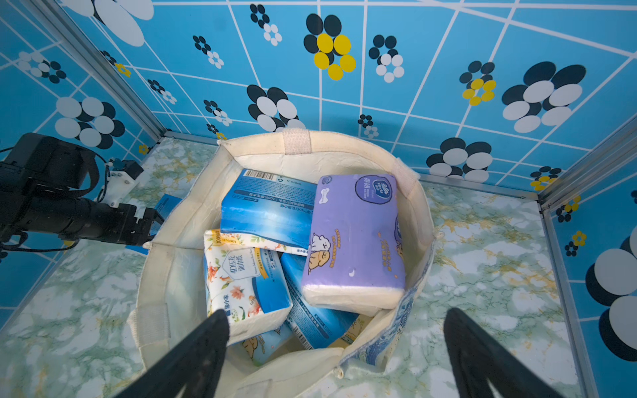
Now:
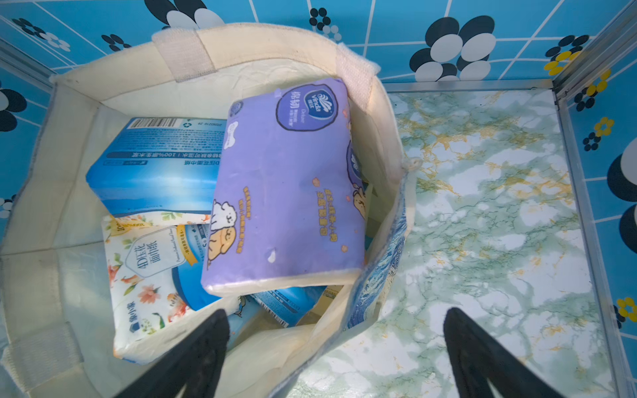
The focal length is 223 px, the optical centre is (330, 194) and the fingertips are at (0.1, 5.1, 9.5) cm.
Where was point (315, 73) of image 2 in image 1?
[374, 166]
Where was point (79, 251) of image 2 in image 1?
[184, 252]
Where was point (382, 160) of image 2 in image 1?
[414, 229]
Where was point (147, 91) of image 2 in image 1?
[264, 156]
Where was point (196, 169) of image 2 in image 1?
[287, 211]
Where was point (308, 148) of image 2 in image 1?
[375, 213]
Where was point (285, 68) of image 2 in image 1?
[353, 159]
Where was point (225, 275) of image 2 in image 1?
[321, 280]
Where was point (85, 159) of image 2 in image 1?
[213, 189]
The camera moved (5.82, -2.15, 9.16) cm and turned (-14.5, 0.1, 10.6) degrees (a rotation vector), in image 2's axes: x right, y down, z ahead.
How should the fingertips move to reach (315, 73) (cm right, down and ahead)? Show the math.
In image 1: (374, 166)
Lens distortion: small
With the camera's turn undone = (374, 166) rotated by (14.5, -0.1, -10.6) degrees = (365, 97)
Disparity in x = 365 − 315 = 50 px
Pixels from centre = 365 − 330 = 35 px
Depth = (focal length × move right − pixels from centre × move ahead) ÷ disparity = (223 × 5.82 − 35 × 9.16) ÷ 50 = (1297.86 − 320.6) ÷ 50 = 977.26 ÷ 50 = 19.5 cm
Right of the camera ≈ -1.4 cm
Down from the camera ≈ -9.9 cm
Offset = (right, down, depth) − fingertips = (-1.4, -9.9, 19.5) − (0.1, 5.1, 9.5) = (-1.5, -15.0, 10.0) cm
If I closed now, would that point be between the fingertips? no
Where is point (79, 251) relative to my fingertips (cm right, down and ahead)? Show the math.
In image 1: (184, 252)
Lens distortion: small
With the camera's turn undone = (184, 252) rotated by (14.5, -0.1, -10.6) degrees = (198, 219)
Disparity in x = 198 − 79 = 119 px
Pixels from centre = 198 − 330 = -132 px
Depth = (focal length × move right − pixels from centre × move ahead) ÷ disparity = (223 × 5.82 − (-132) × 9.16) ÷ 119 = (1297.86 − (-1209.12)) ÷ 119 = 2506.98 ÷ 119 = 21.1 cm
Right of the camera ≈ -24.0 cm
Down from the camera ≈ 5.0 cm
Offset = (right, down, depth) − fingertips = (-24.0, 5.0, 21.1) − (0.1, 5.1, 9.5) = (-24.1, -0.1, 11.6) cm
If I closed now, would that point be between the fingertips? no
